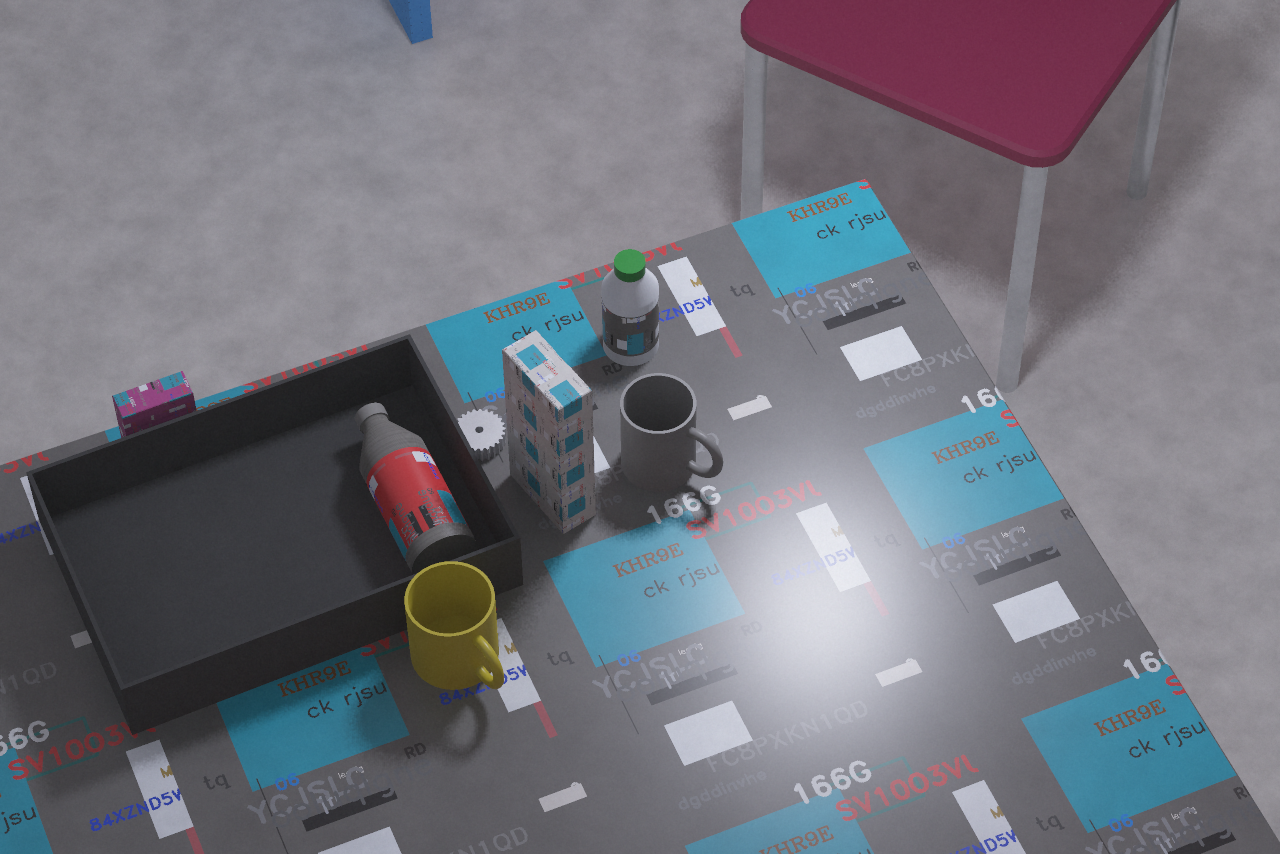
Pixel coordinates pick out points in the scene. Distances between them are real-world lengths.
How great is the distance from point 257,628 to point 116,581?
0.470 ft

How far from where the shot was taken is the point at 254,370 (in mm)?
4200

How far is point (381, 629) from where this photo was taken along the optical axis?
294.9cm

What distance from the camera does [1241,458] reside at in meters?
4.105

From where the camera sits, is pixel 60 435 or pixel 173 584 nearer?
pixel 173 584

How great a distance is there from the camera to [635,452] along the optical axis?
3021mm

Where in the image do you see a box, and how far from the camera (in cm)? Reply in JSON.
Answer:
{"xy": [549, 431], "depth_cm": 292.2}

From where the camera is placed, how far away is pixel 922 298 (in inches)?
125.87

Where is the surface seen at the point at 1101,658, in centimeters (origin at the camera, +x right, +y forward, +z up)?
(41.7, 294.3, -20.9)

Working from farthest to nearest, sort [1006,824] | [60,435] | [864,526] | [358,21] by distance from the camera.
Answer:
[358,21]
[60,435]
[864,526]
[1006,824]

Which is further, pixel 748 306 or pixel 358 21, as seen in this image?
pixel 358 21

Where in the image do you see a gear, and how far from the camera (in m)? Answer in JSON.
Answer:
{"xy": [483, 433], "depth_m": 3.080}

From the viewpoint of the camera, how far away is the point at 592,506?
9.934 ft

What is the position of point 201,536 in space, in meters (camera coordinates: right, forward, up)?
(-0.407, 3.027, -0.102)

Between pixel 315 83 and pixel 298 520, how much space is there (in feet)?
5.165

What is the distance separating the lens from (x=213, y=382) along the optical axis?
13.743ft

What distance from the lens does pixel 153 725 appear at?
114.34 inches

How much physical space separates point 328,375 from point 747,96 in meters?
1.106

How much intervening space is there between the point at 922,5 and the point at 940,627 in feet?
3.950
